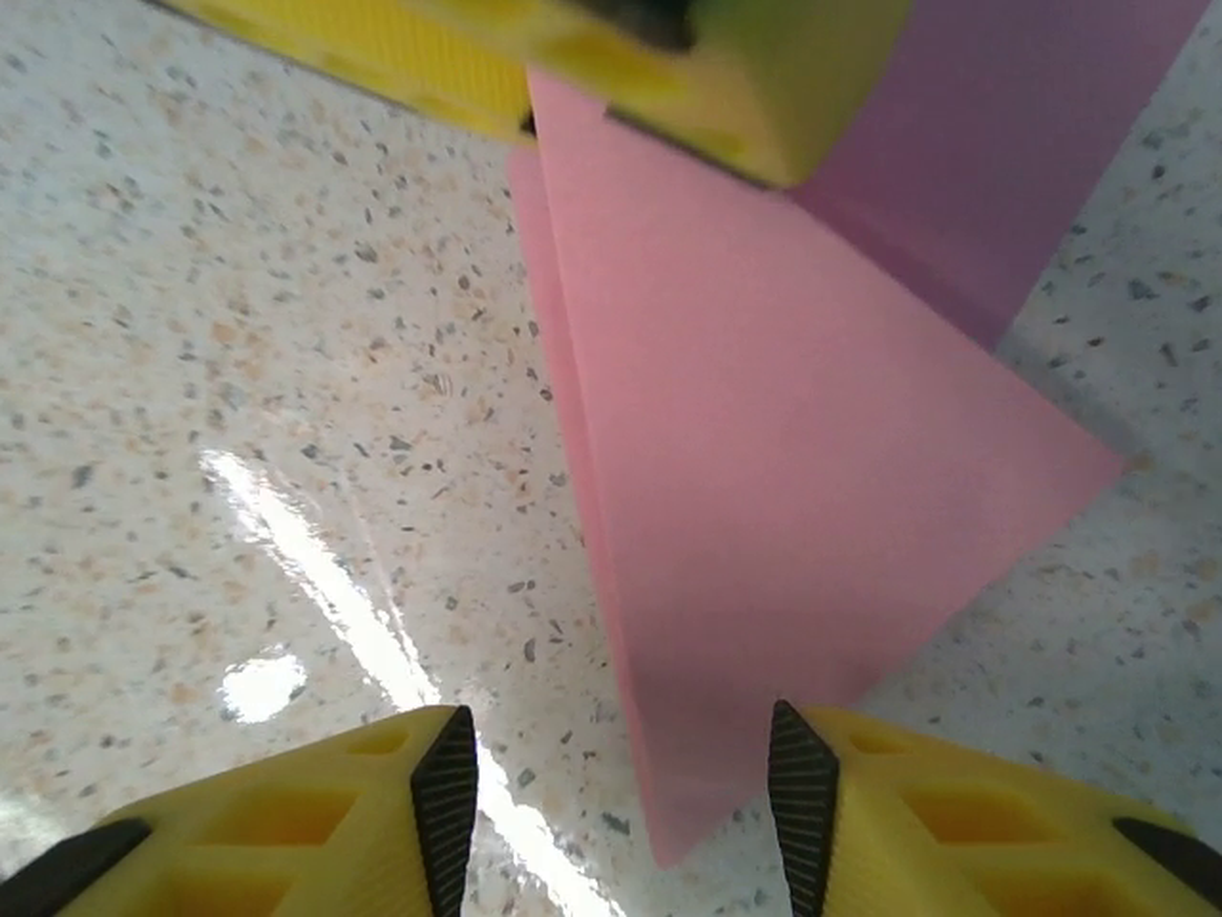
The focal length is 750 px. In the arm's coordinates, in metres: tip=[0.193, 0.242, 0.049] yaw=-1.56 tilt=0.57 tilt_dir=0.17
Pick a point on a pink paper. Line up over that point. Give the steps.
Pink paper: at (766, 520)
Going straight down, the gripper lands at: (645, 686)
Offset right in the picture ≈ 0.021 m
Offset up in the picture ≈ 0.028 m
Picture right, in the arm's axes = (cos(yaw), sin(yaw)) = (cos(-1.56), sin(-1.56)) = (0.011, -1.000)
Picture up, in the arm's axes = (-sin(yaw), cos(yaw)) = (1.000, 0.011)
Move = offset right × picture right + offset up × picture up = 0.021 × (0.011, -1.000) + 0.028 × (1.000, 0.011) = (0.028, -0.021) m
Goal = tip + move = (0.193, 0.242) + (0.028, -0.021) = (0.221, 0.221) m
Length of the move = √(0.028² + (-0.021)²) = 0.035 m
Already lined up (within 0.02 m)? 0.035 ≥ 0.02, so no
